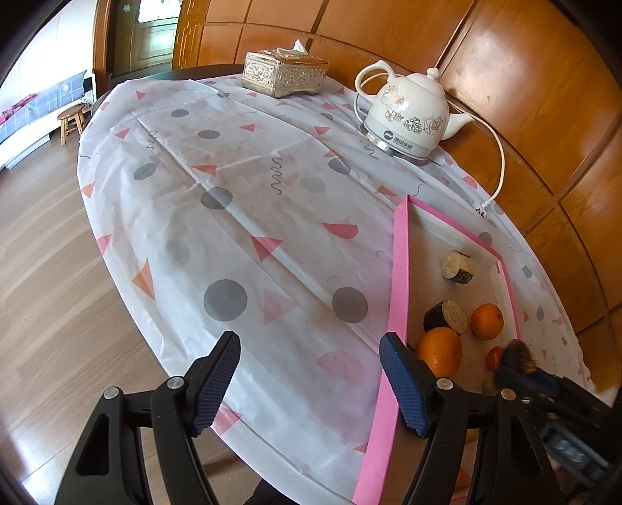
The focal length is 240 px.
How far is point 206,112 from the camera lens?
0.298 meters

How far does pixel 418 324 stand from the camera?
0.622ft

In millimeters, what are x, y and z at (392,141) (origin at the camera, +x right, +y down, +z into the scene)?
(149, -230, 362)

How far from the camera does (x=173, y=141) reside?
0.233m

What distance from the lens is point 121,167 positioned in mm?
192

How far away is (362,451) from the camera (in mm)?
125

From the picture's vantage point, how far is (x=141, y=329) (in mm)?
151

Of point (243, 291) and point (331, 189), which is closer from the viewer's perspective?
point (243, 291)

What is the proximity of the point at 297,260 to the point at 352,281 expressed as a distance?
4.8cm

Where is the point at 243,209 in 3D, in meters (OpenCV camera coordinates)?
(-0.059, -0.054, 0.202)

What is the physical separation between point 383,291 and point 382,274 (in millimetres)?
19

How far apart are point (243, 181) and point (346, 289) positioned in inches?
5.74

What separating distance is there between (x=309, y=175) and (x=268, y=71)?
31.1 cm

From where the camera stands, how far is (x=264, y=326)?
15.4 centimetres

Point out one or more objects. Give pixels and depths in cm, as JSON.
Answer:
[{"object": "patterned tablecloth", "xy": [232, 194], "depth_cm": 20.8}]

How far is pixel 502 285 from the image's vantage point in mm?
247

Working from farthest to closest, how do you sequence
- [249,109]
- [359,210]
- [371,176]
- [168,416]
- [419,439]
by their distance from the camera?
[249,109] → [371,176] → [359,210] → [419,439] → [168,416]

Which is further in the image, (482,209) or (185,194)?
(482,209)
